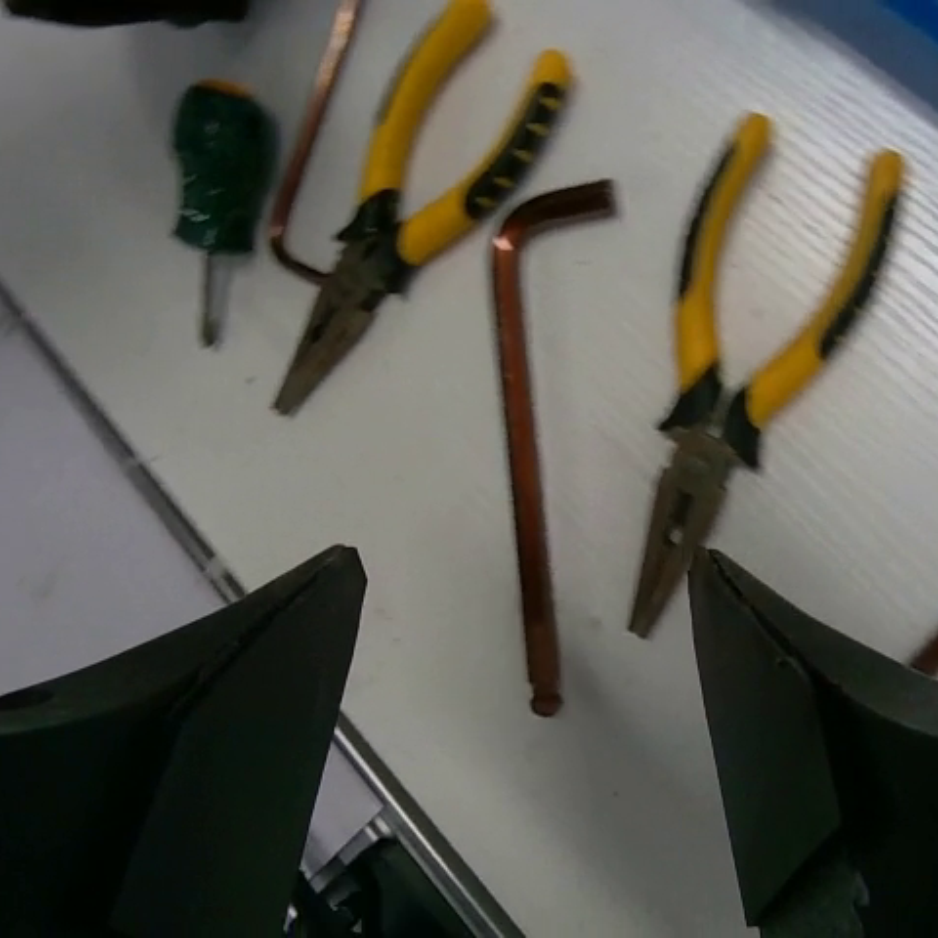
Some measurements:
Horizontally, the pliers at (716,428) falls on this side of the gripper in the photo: right
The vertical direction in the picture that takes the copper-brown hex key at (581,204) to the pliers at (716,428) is down.
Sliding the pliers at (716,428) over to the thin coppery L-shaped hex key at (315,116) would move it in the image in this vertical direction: up.
